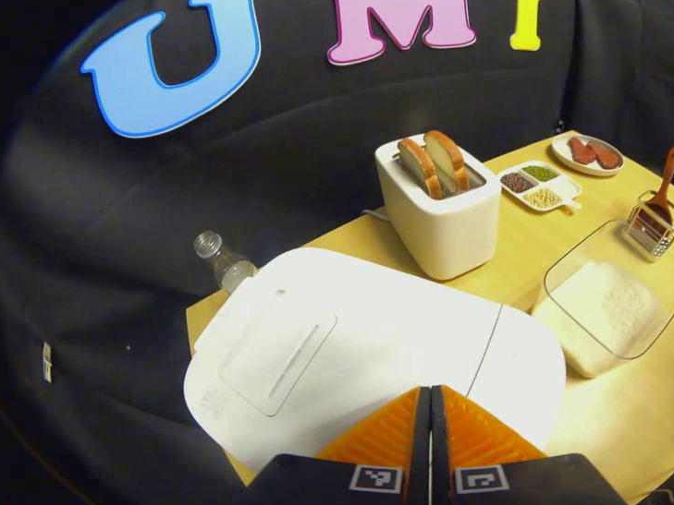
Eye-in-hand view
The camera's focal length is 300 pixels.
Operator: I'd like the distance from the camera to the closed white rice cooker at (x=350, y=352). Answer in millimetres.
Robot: 177 mm.
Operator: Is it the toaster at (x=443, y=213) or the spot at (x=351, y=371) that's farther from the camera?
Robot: The toaster at (x=443, y=213).
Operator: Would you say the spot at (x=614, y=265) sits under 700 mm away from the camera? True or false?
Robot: True.
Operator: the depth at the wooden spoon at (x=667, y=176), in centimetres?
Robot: 23.6 cm.
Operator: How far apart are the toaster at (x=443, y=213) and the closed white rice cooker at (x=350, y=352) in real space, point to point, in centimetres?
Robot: 23.0 cm.
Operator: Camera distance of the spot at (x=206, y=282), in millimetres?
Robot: 638 mm.
